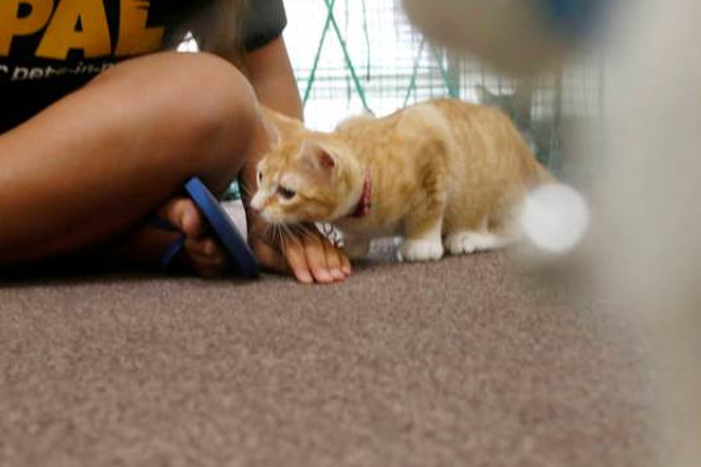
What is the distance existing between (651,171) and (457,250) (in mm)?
1222

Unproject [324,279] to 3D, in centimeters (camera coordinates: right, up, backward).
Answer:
(-3, -5, -118)

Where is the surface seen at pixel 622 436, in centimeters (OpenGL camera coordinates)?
(14, -11, -56)

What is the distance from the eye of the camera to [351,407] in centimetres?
64

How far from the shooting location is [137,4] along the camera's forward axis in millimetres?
1189

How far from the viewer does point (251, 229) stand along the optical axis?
54.1 inches

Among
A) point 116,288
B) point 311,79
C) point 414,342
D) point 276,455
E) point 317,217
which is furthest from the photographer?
point 311,79

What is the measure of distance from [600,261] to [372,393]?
1.37 feet

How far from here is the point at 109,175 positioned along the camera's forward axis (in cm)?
109

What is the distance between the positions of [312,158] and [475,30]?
3.57ft

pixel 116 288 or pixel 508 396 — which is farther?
pixel 116 288

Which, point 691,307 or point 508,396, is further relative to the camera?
point 508,396

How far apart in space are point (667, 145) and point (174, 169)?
0.93 metres

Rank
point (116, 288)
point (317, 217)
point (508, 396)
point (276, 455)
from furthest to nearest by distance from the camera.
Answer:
point (317, 217) → point (116, 288) → point (508, 396) → point (276, 455)

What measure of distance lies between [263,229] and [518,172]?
33cm

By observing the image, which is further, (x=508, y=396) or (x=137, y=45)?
(x=137, y=45)

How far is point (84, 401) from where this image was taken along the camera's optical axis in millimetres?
663

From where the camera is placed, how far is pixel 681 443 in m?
0.28

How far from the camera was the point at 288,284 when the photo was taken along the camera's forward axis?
1159 mm

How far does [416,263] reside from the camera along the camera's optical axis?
1.38m

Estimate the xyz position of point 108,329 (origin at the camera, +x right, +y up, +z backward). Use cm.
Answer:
(-20, -8, -89)

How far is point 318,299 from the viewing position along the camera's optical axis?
41.5 inches

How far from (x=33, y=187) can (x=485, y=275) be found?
0.50 m
